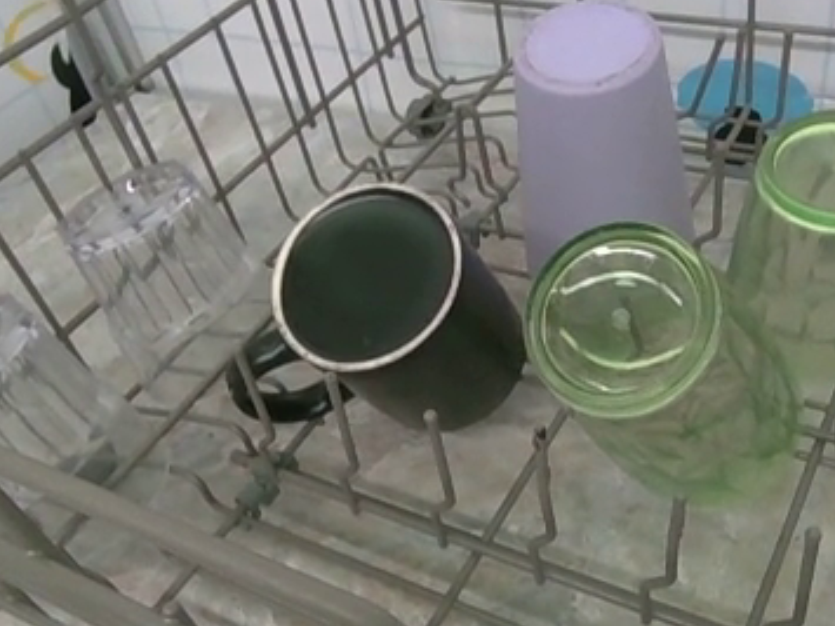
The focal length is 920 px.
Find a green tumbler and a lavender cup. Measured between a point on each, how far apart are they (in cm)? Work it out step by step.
Green tumbler: pixel (648, 344), depth ≈ 26.8 cm
Lavender cup: pixel (598, 132), depth ≈ 36.5 cm
Offset across the image ≈ 8.4 cm
Depth offset = 36.5 - 26.8 = 9.7 cm
Distance = sqrt(offset across the image^2 + depth offset^2) = sqrt(8.4^2 + 9.7^2) = 12.8 cm
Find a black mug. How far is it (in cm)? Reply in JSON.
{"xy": [386, 309], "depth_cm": 35.1}
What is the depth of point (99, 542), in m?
0.43
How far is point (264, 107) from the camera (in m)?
0.75
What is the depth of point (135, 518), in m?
0.18
